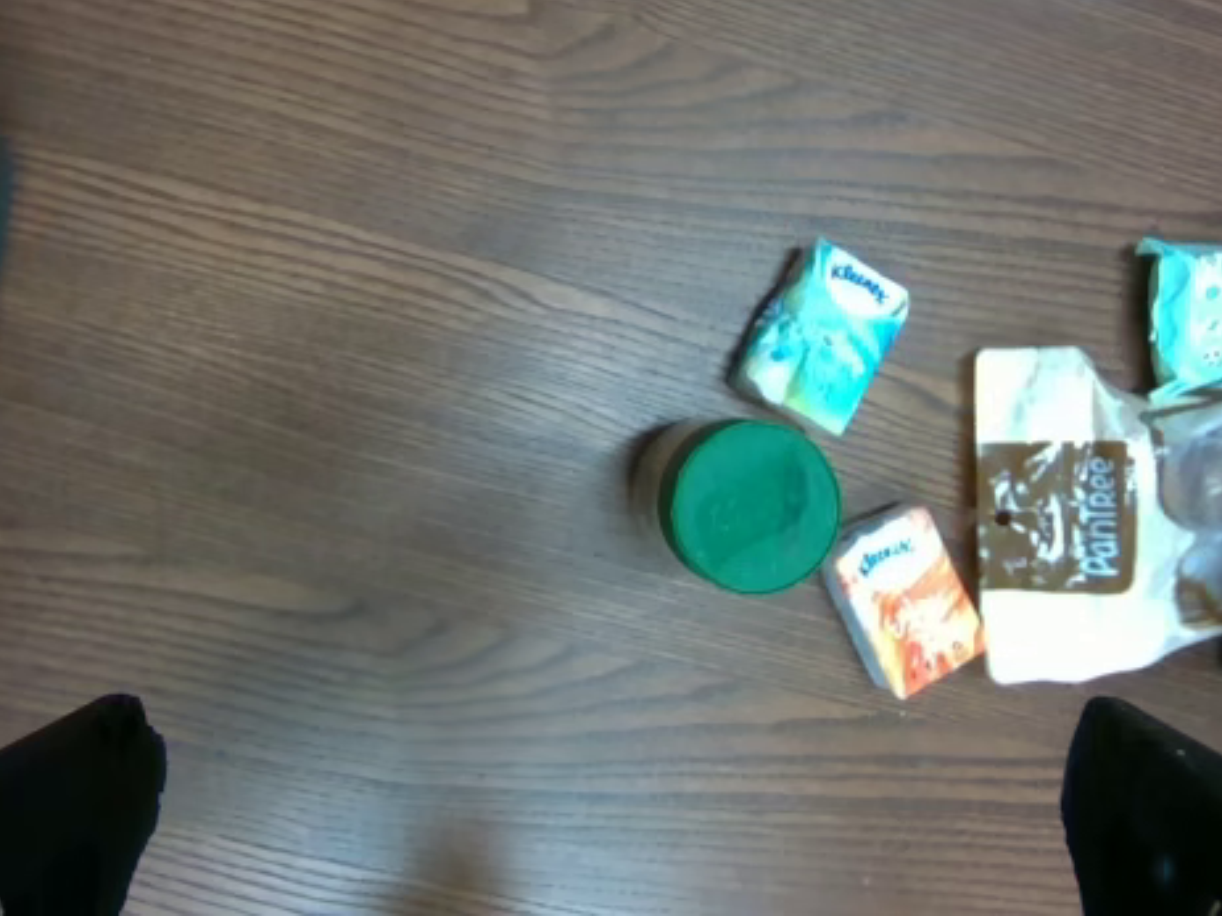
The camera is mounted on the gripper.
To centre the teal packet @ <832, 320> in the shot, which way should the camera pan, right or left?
right
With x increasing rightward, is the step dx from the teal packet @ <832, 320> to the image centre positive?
no
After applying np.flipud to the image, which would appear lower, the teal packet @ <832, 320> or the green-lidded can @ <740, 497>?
the teal packet
